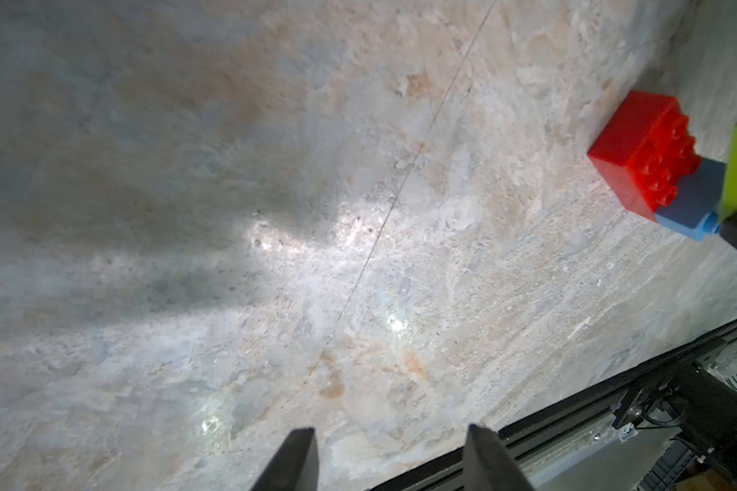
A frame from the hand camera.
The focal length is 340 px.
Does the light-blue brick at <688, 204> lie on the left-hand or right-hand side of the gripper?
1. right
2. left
1.

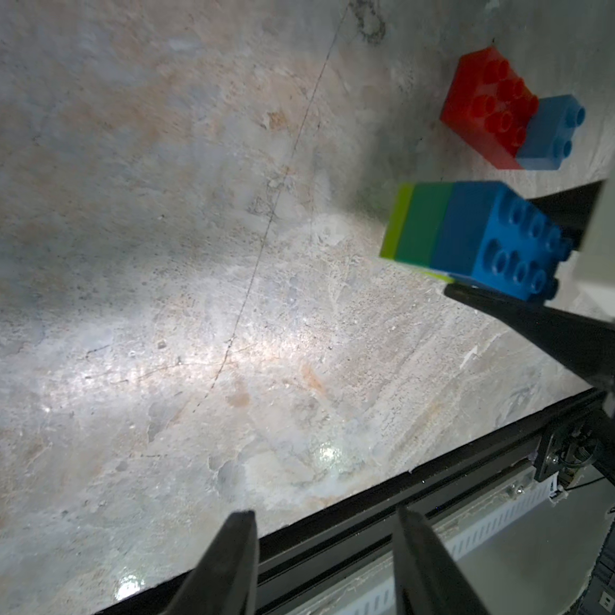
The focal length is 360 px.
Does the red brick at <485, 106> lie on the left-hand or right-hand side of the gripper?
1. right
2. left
1.

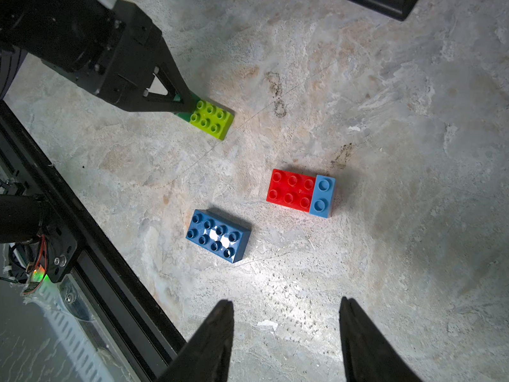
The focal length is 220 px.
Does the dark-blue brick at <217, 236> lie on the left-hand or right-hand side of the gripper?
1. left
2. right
1.

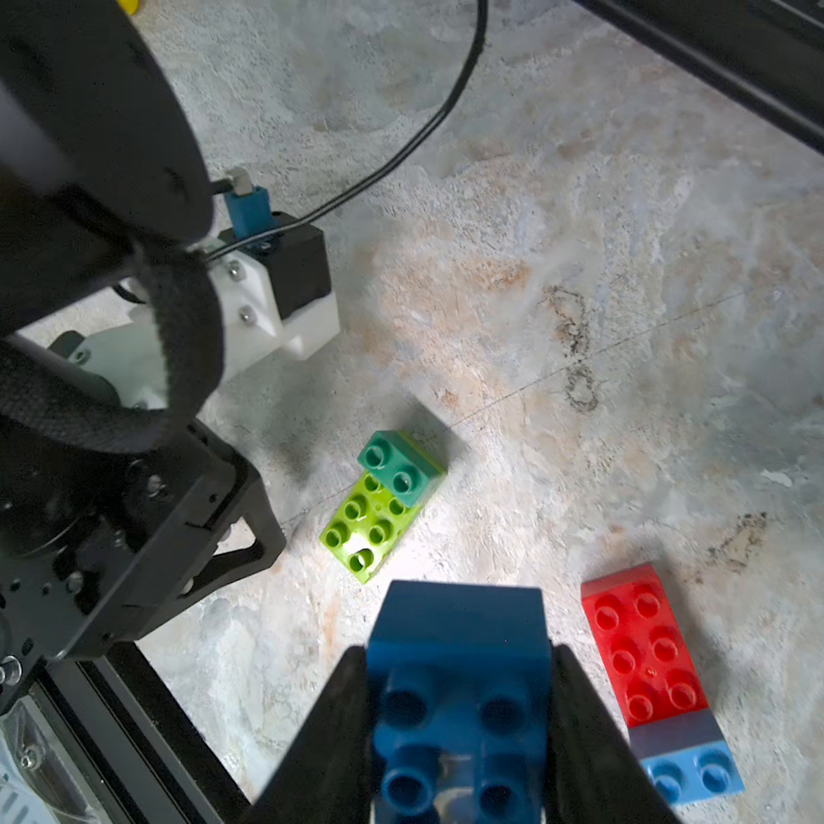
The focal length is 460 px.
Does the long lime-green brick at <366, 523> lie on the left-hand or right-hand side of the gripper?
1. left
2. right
1.

